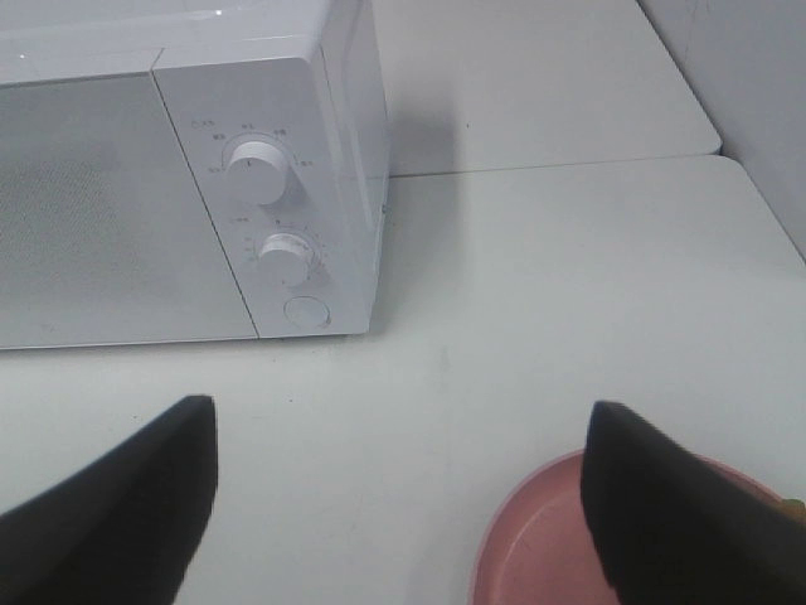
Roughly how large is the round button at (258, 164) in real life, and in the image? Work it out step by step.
Physical size: about 3.9 cm
Opposite edges: (251, 202), (263, 142)
Apparent size = sqrt((263 - 251)^2 + (202 - 142)^2) = 61 px
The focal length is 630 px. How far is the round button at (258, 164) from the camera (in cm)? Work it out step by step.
Depth = focal length * physical size / apparent size = 630 * 3.9 / 61 = 40.3 cm
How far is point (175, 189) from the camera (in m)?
0.411
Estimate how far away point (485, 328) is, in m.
0.510
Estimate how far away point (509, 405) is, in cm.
45.6
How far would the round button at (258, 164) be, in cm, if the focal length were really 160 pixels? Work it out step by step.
Depth = focal length * physical size / apparent size = 160 * 3.9 / 61 = 10.2 cm
